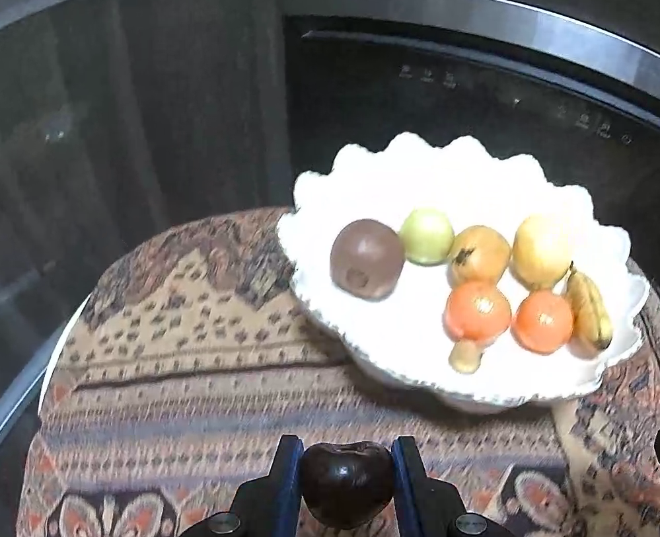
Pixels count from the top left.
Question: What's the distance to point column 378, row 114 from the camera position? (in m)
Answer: about 0.517 m

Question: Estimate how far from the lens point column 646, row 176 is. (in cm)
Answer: about 36.8 cm

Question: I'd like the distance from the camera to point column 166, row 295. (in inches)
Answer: about 13.2 in

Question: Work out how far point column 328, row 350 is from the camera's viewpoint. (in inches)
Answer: about 11.4 in

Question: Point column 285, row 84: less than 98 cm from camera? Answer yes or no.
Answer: yes

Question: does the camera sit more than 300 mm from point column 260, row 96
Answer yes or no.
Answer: yes

